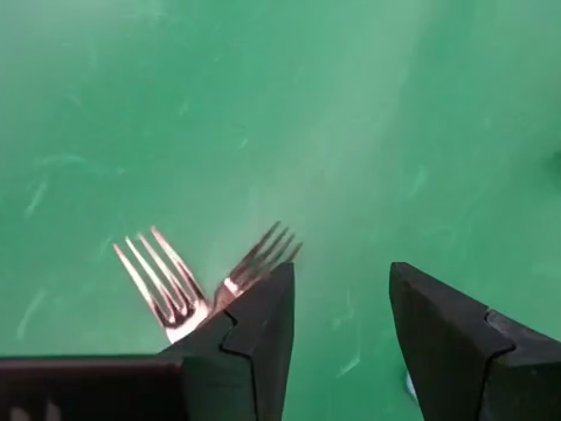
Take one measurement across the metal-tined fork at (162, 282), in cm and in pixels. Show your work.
Physical span ≈ 2.8 cm
Opposite edges: (141, 295), (187, 267)
Span in pixels = √((187 - 141)² + (295 - 267)²) = 54 px
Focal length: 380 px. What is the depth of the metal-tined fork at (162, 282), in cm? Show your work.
Depth = focal length × physical span / span in pixels = 380 × 2.8 / 54 = 19.7 cm
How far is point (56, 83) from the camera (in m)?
0.25
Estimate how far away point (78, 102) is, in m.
0.24
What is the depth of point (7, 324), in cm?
19.2
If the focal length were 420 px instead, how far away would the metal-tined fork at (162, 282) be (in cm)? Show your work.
Depth = focal length × physical span / span in pixels = 420 × 2.8 / 54 = 21.8 cm
